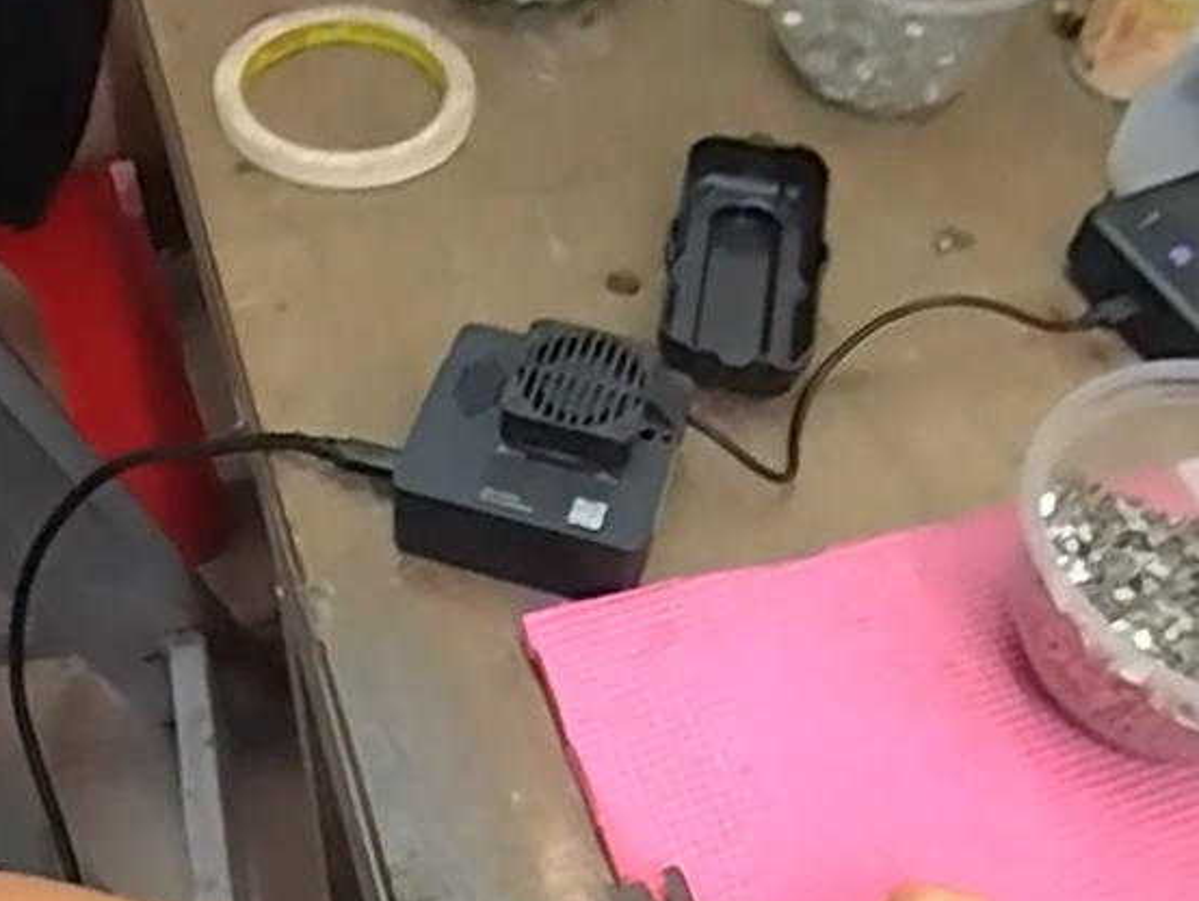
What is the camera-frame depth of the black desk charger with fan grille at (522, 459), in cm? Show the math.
Edge pixels: (414, 419), (665, 487)
Real span across the line of sight: about 7.9 cm
Span in pixels = sqrt((665 - 414)^2 + (487 - 419)^2) = 260 px
Focal length: about 1400 px
Distance = focal length * real span / span in pixels = 1400 * 7.9 / 260 = 42.5 cm
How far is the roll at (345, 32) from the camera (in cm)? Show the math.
Edge pixels: (212, 94), (477, 94)
Real span across the line of sight: about 10.1 cm
Span in pixels = 477 - 212 = 265 px
Distance = focal length * real span / span in pixels = 1400 * 10.1 / 265 = 53.4 cm
